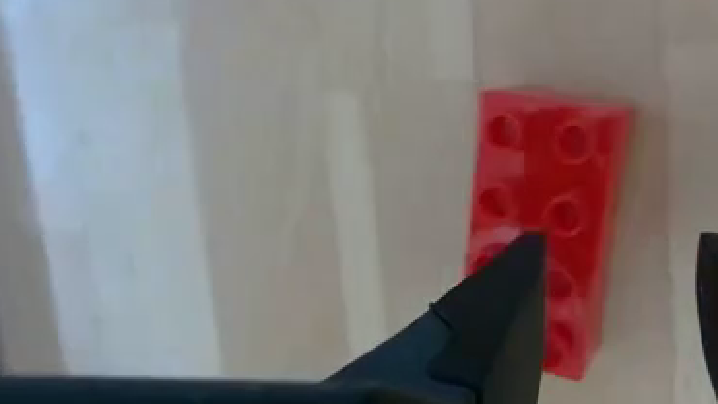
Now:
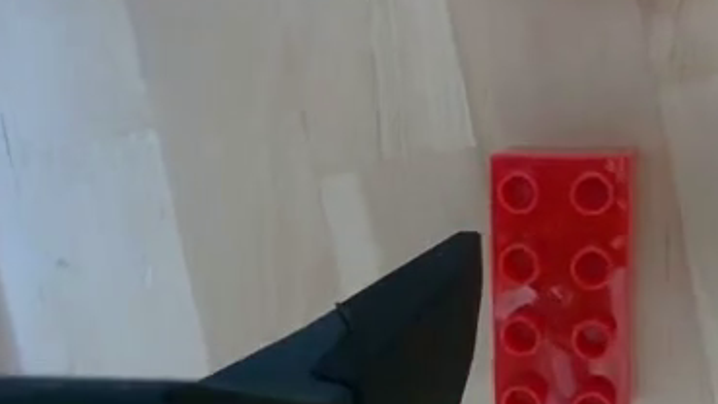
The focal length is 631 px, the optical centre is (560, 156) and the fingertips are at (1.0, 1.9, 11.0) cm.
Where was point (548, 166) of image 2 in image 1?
[534, 110]
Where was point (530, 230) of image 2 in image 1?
[511, 171]
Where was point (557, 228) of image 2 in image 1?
[536, 172]
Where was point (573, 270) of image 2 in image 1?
[547, 216]
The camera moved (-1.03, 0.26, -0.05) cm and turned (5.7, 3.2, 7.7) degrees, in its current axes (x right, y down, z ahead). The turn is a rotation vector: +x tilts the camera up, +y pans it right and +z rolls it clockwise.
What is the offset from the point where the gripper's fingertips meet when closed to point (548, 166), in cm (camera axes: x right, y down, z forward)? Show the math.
In image 1: (534, 110)
Lens distortion: small
Corrected for the turn = (534, 110) rotated by (-5.7, -3.2, -7.7) degrees = (497, 179)
Parallax in x = 497 − 548 = -51 px
Pixels from centre = 497 − 560 = -63 px
Depth = (focal length × move right − pixels from centre × move ahead) ÷ parallax = (631 × (-1.03) − (-63) × (-0.05)) ÷ (-51) = (-649.93 − 3.15) ÷ (-51) = -653.08 ÷ (-51) = 12.8 cm
Right of the camera = (x − centre x) × depth ÷ focal length = (548 − 560) × 12.8 ÷ 631 = -0.2 cm
Down from the camera = (y − centre y) × depth ÷ focal length = (166 − 156) × 12.8 ÷ 631 = 0.2 cm
From the fingertips = (right, down, depth) − fingertips = (-0.2, 0.2, 12.8) − (1.0, 1.9, 11.0) = (-1.2, -1.7, 1.8) cm
Between the fingers? no
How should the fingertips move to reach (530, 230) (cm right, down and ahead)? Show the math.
In image 1: (511, 171)
Lens distortion: small
Corrected for the turn = (511, 171) rotated by (-5.7, -3.2, -7.7) degrees = (482, 243)
Parallax in x = 482 − 530 = -48 px
Pixels from centre = 482 − 560 = -78 px
Depth = (focal length × move right − pixels from centre × move ahead) ÷ parallax = (631 × (-1.03) − (-78) × (-0.05)) ÷ (-48) = (-649.93 − 3.9) ÷ (-48) = -653.83 ÷ (-48) = 13.6 cm
Right of the camera = (x − centre x) × depth ÷ focal length = (530 − 560) × 13.6 ÷ 631 = -0.6 cm
Down from the camera = (y − centre y) × depth ÷ focal length = (230 − 156) × 13.6 ÷ 631 = 1.6 cm
From the fingertips = (right, down, depth) − fingertips = (-0.6, 1.6, 13.6) − (1.0, 1.9, 11.0) = (-1.6, -0.3, 2.6) cm
Between the fingers? no
